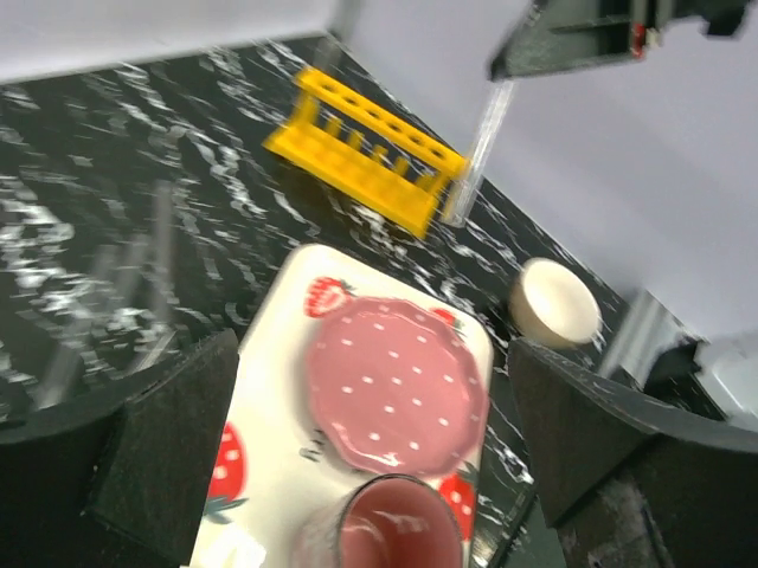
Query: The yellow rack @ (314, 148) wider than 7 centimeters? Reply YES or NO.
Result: YES.
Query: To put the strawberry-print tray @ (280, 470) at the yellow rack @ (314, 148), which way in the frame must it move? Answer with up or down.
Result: Up.
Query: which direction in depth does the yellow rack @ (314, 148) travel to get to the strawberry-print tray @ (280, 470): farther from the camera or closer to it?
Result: Closer.
